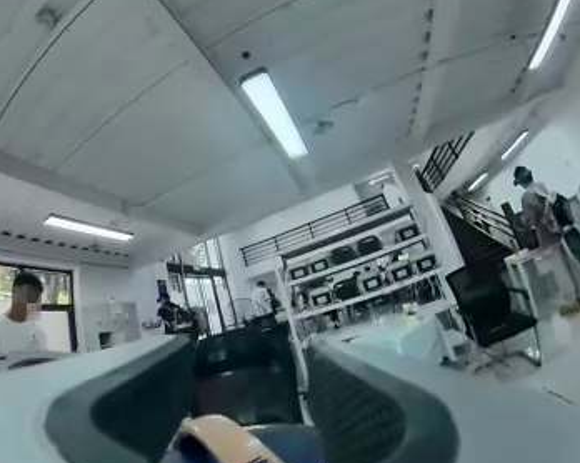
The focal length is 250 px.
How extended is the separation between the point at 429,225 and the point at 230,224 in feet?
9.470

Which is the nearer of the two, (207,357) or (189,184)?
(207,357)

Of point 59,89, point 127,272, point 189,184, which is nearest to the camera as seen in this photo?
point 59,89

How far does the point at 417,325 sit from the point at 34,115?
3.526 meters

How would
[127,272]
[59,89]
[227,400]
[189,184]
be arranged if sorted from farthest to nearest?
[127,272] → [189,184] → [59,89] → [227,400]

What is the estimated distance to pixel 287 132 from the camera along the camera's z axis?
2022mm

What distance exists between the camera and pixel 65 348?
291.2 cm

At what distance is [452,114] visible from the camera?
3.193 meters

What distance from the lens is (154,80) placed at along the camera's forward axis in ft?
4.754

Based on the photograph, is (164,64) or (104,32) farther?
(164,64)

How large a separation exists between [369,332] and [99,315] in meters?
3.924

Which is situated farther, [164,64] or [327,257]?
[327,257]

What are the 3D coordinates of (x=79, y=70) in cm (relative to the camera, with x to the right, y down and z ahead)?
(-133.5, -105.7, 110.4)

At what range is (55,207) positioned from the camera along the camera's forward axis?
2.237 meters

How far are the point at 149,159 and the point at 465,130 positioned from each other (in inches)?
165.45

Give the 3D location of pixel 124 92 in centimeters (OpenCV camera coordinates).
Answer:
(-116.9, -101.3, 142.1)

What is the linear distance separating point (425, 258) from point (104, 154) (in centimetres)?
357.8

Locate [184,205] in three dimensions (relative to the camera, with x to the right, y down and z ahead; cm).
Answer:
(-147.6, -35.9, 330.8)

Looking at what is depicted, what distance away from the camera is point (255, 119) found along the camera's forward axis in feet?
6.905

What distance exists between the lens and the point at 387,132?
10.520 ft

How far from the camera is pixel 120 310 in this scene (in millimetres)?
3634

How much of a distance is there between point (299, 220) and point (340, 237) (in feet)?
6.482

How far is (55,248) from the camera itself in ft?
9.949
